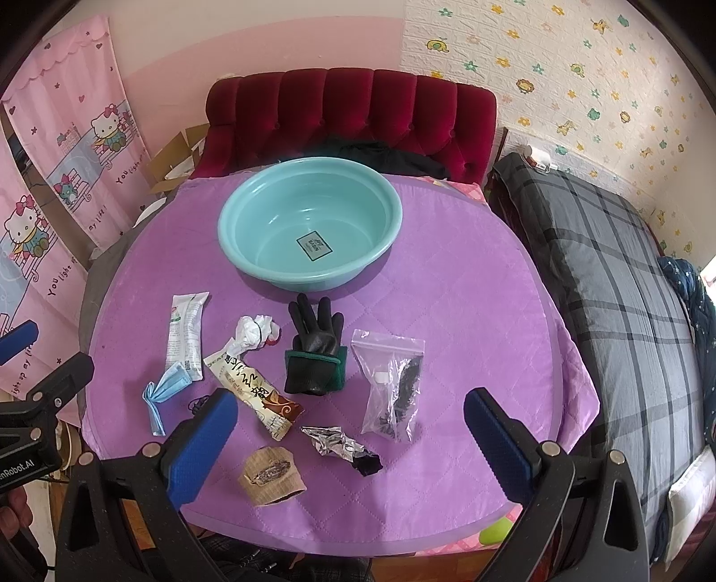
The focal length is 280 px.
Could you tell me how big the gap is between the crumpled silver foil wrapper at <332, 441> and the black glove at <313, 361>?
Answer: roughly 0.039 m
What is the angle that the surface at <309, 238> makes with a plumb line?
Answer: roughly 89 degrees
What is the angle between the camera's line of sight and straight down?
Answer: roughly 31 degrees
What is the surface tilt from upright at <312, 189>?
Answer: roughly 28 degrees
